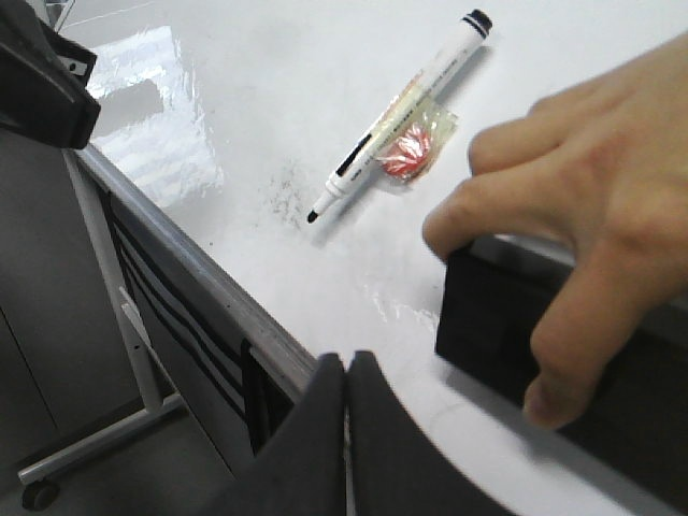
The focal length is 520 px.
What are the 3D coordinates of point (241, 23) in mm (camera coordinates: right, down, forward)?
(-90, -188, 447)

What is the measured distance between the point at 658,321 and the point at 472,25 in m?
0.176

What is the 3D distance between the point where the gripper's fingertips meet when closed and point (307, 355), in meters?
0.180

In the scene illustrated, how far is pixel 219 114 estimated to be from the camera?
42.8cm

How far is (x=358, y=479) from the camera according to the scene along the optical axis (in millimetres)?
81

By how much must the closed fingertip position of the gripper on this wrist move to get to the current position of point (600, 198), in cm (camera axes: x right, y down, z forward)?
(6.6, -4.4, 2.2)

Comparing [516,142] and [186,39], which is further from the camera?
[186,39]

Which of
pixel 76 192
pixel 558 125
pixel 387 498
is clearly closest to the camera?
pixel 387 498

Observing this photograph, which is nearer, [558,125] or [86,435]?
[558,125]

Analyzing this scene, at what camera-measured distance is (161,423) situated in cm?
130.7

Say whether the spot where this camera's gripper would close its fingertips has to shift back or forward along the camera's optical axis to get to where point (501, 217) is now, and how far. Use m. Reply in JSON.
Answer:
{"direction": "forward", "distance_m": 0.055}

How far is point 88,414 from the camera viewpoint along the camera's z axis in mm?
1188

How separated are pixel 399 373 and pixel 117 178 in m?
0.364

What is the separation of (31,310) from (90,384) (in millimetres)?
237

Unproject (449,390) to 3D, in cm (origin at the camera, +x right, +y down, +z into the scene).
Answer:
(4.6, 6.6, 23.9)

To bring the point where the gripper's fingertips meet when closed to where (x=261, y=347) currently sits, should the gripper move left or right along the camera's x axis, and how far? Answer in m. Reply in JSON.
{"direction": "left", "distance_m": 0.052}

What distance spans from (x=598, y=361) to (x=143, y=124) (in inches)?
18.59

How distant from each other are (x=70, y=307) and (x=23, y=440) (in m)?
0.322

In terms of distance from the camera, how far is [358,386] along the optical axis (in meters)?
0.100

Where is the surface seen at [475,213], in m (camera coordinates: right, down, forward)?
(0.043, -0.011, 0.179)

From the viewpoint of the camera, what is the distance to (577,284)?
14.5 cm

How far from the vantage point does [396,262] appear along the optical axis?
0.909 feet

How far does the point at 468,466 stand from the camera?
225 mm

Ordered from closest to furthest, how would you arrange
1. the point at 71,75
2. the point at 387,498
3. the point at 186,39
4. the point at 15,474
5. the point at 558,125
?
the point at 387,498, the point at 558,125, the point at 71,75, the point at 186,39, the point at 15,474

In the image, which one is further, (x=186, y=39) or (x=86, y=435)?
(x=86, y=435)

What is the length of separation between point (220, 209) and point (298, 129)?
8.5 cm

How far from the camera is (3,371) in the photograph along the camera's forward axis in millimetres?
1030
